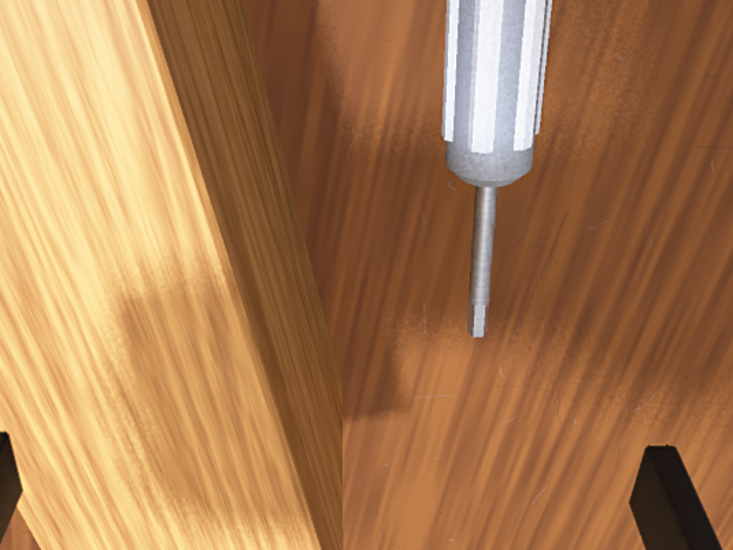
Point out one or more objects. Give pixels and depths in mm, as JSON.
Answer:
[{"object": "block", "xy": [102, 229], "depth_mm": 123}, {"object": "screwdriver", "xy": [496, 43], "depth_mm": 167}]

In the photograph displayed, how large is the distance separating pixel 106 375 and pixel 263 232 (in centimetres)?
4.0

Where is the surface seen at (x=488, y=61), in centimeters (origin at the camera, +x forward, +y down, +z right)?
(16.9, -4.3, 2.5)

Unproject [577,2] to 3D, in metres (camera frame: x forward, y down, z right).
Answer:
(0.184, -0.060, 0.046)

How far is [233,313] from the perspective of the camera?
0.131 meters

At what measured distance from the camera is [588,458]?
257mm

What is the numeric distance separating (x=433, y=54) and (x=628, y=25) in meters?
0.044

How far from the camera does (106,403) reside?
0.140m

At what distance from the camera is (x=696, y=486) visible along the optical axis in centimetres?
26.5

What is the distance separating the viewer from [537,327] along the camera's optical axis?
0.231 meters

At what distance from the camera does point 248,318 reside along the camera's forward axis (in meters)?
0.134

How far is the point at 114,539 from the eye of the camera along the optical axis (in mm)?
158

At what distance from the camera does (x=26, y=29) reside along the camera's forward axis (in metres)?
0.107

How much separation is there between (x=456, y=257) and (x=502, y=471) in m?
0.078
